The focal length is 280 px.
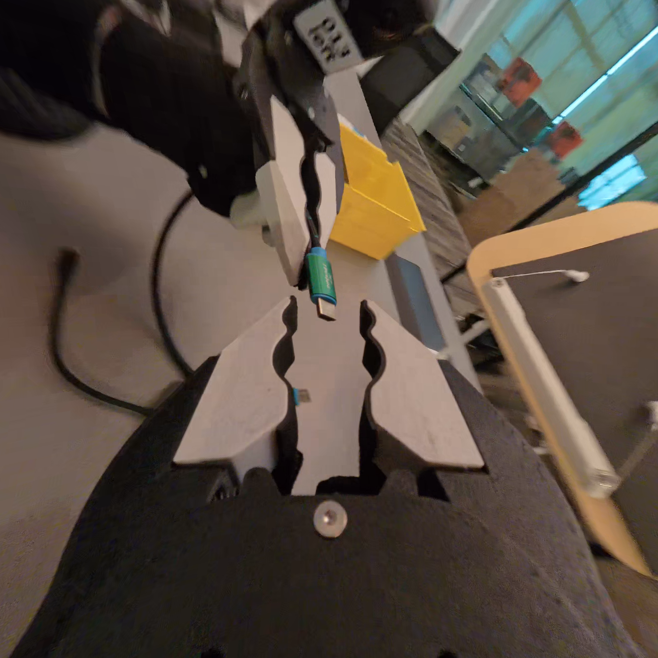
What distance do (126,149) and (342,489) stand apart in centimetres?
47.0

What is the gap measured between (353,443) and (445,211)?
3750 mm

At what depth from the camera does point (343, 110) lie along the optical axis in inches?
36.93

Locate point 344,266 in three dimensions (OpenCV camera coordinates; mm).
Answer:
(26, -106, 471)

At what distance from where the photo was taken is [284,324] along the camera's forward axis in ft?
0.360

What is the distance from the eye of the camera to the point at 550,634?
0.038 m

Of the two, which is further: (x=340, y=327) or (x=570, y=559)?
(x=340, y=327)

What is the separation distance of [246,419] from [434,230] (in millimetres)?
3189

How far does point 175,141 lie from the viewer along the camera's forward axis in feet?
0.632

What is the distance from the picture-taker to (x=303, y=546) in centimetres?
4.6

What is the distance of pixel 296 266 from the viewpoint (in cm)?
15.7

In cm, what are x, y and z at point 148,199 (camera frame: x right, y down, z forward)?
(-21.2, -15.1, 32.3)

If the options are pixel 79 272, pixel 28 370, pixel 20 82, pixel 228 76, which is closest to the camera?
pixel 228 76

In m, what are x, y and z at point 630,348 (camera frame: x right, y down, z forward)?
(0.287, 0.019, 0.263)

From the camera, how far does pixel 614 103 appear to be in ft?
13.253

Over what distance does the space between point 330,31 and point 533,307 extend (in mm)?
300

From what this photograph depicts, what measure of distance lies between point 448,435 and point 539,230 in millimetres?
385

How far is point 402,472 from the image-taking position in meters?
0.060

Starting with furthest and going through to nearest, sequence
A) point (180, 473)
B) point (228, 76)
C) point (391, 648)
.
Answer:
point (228, 76) → point (180, 473) → point (391, 648)

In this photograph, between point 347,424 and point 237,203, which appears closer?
point 237,203

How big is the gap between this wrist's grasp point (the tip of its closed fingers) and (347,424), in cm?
21.4

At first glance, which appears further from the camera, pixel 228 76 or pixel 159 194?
pixel 159 194

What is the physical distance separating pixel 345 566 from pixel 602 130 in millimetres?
6501

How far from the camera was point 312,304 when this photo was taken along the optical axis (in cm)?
38.6

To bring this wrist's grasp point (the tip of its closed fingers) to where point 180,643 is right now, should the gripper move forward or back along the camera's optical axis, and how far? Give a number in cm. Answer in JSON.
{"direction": "back", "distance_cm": 11.5}

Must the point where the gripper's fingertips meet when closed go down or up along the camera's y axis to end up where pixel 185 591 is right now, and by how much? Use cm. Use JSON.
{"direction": "down", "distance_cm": 5.4}

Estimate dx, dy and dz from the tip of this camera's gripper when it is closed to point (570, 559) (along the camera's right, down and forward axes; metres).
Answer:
(0.042, 0.055, -0.104)
